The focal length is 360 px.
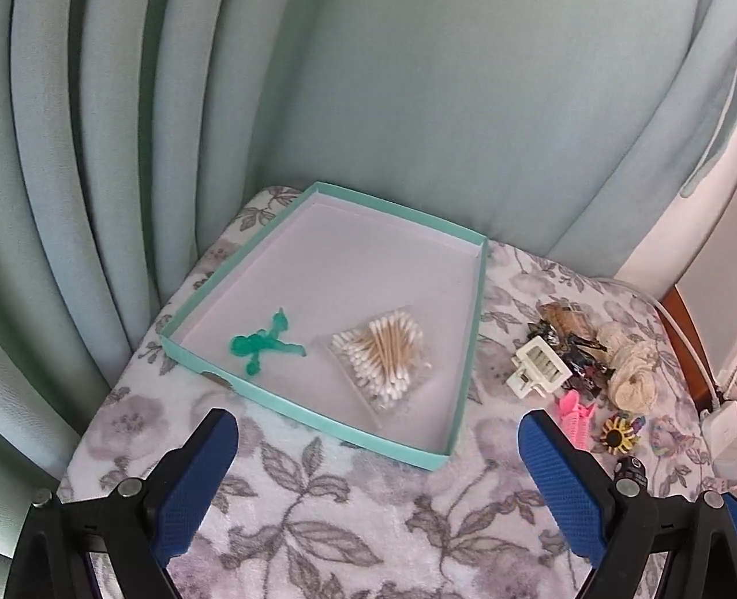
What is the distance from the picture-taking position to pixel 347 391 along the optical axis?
0.264 metres

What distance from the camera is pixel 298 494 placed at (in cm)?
20.1

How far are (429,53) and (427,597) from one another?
0.467 meters

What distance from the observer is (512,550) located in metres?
0.187

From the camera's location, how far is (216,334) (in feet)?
0.919

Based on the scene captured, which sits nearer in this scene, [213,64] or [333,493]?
[333,493]

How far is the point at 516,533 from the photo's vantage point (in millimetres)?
196

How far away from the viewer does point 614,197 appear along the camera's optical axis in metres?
0.356

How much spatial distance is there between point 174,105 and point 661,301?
714mm

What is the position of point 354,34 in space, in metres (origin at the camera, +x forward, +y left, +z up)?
(0.299, 0.017, 0.280)

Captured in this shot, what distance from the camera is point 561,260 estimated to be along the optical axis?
0.456m

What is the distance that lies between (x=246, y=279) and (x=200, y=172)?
11.7 cm

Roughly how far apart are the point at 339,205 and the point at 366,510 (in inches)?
14.16

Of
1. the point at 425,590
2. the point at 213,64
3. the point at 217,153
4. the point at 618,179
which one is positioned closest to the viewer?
the point at 425,590

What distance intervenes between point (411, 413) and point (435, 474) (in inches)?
2.02

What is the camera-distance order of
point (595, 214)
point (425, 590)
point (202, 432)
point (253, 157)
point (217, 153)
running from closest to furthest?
point (202, 432), point (425, 590), point (217, 153), point (595, 214), point (253, 157)

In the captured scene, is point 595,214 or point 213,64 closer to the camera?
point 213,64

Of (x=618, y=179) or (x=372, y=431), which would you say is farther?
(x=618, y=179)

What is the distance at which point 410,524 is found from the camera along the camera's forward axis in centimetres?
19.7

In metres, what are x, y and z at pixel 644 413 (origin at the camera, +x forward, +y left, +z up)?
(0.269, -0.285, -0.114)

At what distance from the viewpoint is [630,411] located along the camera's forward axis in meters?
0.272

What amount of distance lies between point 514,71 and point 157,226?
0.383m

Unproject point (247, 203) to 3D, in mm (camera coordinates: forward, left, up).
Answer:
(444, 162, 130)
